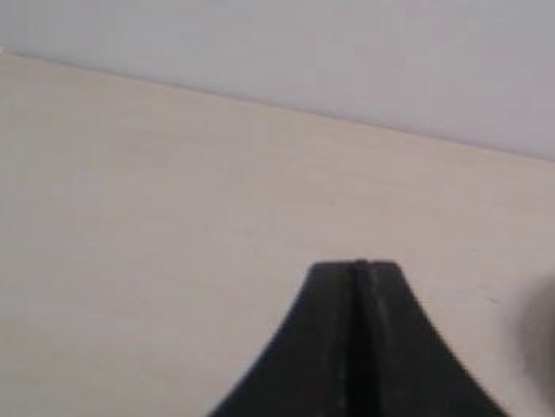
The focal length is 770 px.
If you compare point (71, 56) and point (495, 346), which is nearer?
point (495, 346)

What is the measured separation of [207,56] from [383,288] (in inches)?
24.44

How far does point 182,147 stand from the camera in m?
0.63

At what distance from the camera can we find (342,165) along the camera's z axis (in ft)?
2.09

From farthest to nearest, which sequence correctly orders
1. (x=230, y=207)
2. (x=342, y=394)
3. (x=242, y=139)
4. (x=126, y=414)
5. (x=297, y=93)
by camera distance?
(x=297, y=93) → (x=242, y=139) → (x=230, y=207) → (x=126, y=414) → (x=342, y=394)

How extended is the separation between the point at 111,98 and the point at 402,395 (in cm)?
63.8

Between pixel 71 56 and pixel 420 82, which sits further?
pixel 71 56

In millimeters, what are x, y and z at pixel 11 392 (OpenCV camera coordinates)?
(-125, 85, 400)

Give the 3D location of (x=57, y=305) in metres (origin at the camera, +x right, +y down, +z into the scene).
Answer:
(-0.120, 0.052, 0.454)

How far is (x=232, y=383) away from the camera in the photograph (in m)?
0.42

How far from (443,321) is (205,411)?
15.9 cm

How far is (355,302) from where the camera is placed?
0.334ft

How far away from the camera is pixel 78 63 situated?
736 millimetres

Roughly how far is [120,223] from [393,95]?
283 millimetres

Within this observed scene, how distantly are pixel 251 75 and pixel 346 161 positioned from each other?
13.2 cm

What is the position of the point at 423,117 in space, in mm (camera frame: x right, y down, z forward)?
(133, -82, 695)

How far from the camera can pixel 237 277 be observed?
0.49 metres

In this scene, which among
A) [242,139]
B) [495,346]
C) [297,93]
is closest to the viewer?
[495,346]

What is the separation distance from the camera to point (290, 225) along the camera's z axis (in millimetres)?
550

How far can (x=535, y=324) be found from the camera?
0.49 m

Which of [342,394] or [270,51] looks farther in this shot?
[270,51]

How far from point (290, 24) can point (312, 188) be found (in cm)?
16.4

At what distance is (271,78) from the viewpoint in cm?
70.4
